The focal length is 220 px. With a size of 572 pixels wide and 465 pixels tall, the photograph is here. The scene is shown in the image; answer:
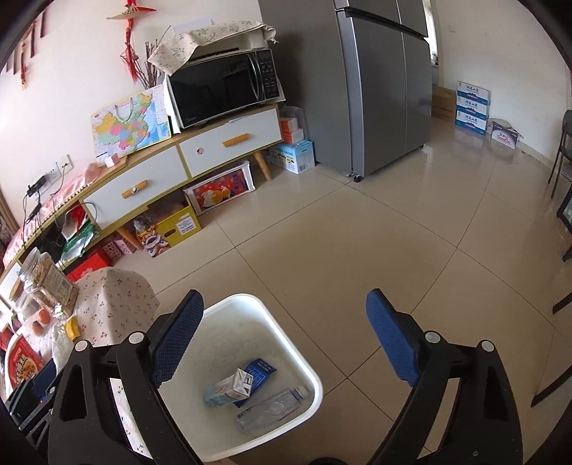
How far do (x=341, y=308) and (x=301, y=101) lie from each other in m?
0.980

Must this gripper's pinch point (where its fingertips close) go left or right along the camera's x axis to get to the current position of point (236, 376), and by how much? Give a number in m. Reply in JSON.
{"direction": "left", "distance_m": 0.101}

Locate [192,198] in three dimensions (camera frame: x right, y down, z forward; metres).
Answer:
(-0.441, -0.164, 0.961)

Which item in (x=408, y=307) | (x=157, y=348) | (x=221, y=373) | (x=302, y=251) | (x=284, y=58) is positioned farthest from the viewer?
(x=284, y=58)

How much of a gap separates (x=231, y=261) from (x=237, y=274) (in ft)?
0.236

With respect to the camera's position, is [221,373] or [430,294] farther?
[430,294]

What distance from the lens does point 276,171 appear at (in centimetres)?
121.0

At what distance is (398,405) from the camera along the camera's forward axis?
0.337 m

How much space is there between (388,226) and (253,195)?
0.642 m

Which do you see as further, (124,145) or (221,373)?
(124,145)

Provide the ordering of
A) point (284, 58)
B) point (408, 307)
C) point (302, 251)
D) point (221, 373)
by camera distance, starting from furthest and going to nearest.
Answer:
point (284, 58) → point (302, 251) → point (408, 307) → point (221, 373)

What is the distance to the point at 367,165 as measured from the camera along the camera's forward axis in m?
0.934

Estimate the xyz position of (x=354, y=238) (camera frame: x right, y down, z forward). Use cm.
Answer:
(23.9, 1.7, 75.0)

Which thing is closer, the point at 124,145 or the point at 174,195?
the point at 124,145

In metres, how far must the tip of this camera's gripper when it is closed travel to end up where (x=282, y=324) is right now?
0.480

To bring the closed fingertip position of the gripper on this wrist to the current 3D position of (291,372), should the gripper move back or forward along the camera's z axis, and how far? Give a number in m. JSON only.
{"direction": "forward", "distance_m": 0.297}

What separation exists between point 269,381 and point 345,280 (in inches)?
14.08

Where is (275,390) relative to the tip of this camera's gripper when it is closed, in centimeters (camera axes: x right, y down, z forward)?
(-2.6, 30.8, 26.8)

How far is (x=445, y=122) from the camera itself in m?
1.732

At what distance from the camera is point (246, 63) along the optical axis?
0.691 metres

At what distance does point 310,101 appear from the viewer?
939 millimetres

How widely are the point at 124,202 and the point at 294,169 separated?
0.864 meters

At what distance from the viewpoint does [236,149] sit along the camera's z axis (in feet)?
3.020

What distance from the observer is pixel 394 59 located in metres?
0.687

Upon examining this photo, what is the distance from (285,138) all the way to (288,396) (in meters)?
1.114

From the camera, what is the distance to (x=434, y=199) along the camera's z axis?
83.3 centimetres

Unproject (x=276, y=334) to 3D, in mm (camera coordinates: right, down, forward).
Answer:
(-13, 140, 285)
